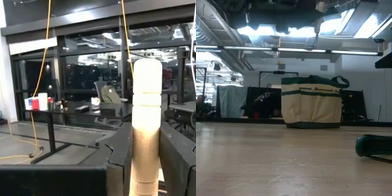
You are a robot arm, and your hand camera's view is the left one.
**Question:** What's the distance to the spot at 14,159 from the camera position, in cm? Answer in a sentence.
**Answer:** Looking through the camera, the spot at 14,159 is about 282.5 centimeters away.

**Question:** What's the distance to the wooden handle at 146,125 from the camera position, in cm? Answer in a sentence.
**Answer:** Looking through the camera, the wooden handle at 146,125 is about 9.6 centimeters away.

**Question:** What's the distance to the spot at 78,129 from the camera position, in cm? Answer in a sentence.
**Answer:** Looking through the camera, the spot at 78,129 is about 400.1 centimeters away.

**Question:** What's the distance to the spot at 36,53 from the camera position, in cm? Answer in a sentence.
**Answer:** Looking through the camera, the spot at 36,53 is about 454.6 centimeters away.

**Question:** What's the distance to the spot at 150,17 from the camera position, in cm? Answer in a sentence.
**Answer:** Looking through the camera, the spot at 150,17 is about 294.0 centimeters away.

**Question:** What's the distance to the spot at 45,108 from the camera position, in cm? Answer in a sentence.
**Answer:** Looking through the camera, the spot at 45,108 is about 239.5 centimeters away.

